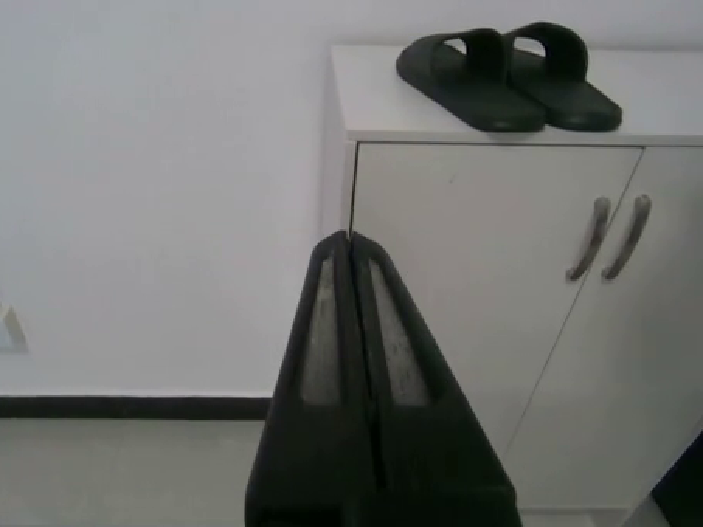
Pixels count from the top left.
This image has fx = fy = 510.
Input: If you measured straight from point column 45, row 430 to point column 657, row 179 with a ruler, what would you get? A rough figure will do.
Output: 1.18 metres
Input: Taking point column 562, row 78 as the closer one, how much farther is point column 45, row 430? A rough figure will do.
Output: 0.49 metres
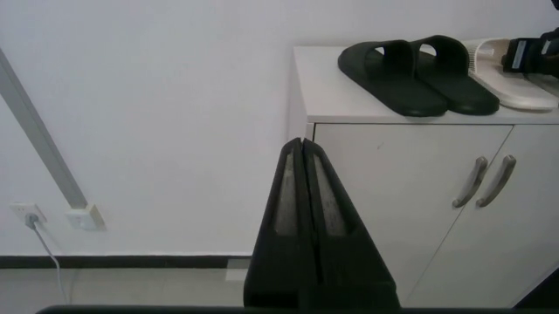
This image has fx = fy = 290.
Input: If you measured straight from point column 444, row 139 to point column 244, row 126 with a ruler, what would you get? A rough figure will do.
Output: 0.45 metres
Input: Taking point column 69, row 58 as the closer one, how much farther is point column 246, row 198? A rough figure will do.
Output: 0.26 metres
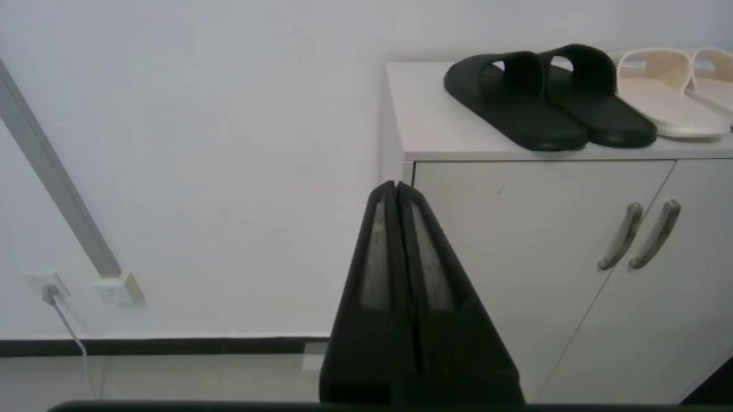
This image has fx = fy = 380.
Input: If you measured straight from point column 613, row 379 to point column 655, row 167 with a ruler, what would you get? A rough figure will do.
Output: 0.46 metres
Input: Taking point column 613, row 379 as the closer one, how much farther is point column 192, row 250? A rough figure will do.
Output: 0.17 metres
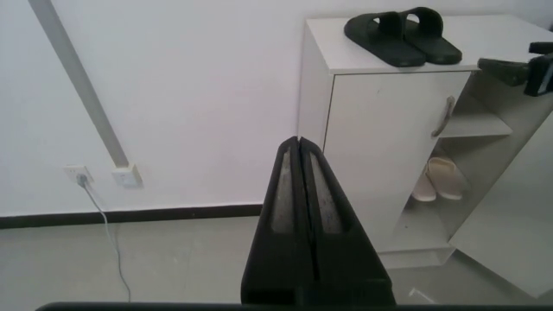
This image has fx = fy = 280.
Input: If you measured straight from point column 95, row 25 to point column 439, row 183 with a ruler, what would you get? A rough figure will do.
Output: 1.08 metres
